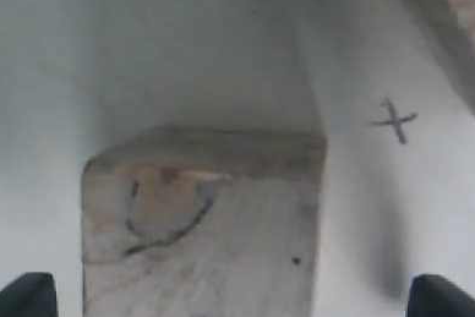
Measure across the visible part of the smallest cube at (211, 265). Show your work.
True size ≈ 3.9 cm
Edges: (82, 254), (313, 274)
Size in the image = sqrt((313 - 82)^2 + (274 - 254)^2) = 232 px
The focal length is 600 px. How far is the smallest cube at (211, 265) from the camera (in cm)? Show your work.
Depth = focal length * true size / size in the image = 600 * 3.9 / 232 = 10.1 cm
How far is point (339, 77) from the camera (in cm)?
12.6
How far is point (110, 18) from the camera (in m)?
0.134
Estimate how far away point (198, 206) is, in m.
0.097
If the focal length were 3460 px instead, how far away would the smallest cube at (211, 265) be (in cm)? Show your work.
Depth = focal length * true size / size in the image = 3460 * 3.9 / 232 = 58.2 cm
